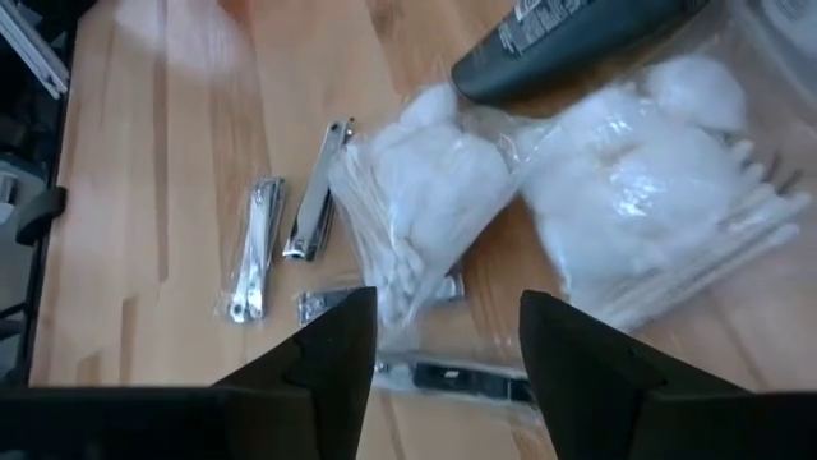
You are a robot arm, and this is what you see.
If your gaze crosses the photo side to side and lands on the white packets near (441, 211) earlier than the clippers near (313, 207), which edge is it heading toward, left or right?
Left.
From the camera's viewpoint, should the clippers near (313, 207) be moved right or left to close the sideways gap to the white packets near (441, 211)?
Right.
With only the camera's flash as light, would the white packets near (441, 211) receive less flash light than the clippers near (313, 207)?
No.
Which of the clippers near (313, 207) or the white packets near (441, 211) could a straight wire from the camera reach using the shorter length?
The white packets.
